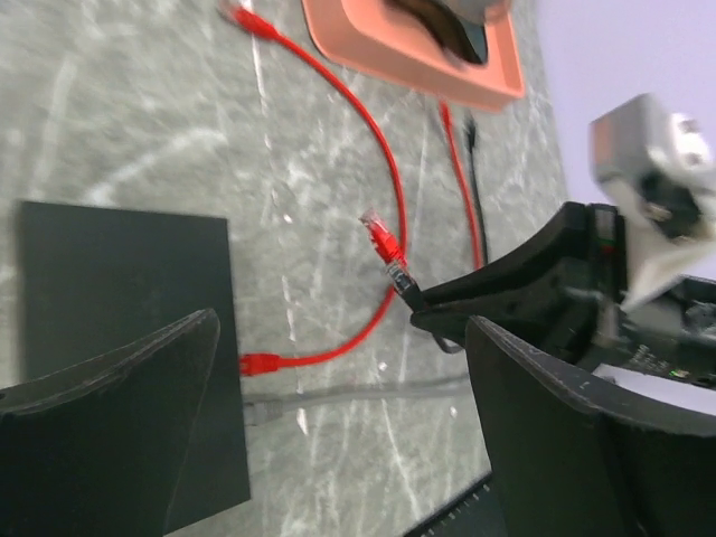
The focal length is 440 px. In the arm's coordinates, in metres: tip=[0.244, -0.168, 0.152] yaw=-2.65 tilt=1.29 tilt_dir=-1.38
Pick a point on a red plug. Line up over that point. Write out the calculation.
Red plug: pixel (239, 16)
Where the gripper would land: (172, 350)
Error right in the image ≈ 0.010 m
Error up in the image ≈ 0.231 m
Image right, in the arm's axes = (cos(yaw), sin(yaw)) = (cos(-2.65), sin(-2.65)) = (-0.882, -0.472)
Image up, in the arm's axes = (-sin(yaw), cos(yaw)) = (0.472, -0.882)
Move = error right * image right + error up * image up = 0.010 * (-0.882, -0.472) + 0.231 * (0.472, -0.882) = (0.100, -0.208) m
Goal = tip + move = (0.244, -0.168) + (0.100, -0.208) = (0.344, -0.376) m
Length of the move = sqrt(0.100^2 + (-0.208)^2) = 0.231 m
Already lined up (within 0.02 m)? 0.231 >= 0.02, so no
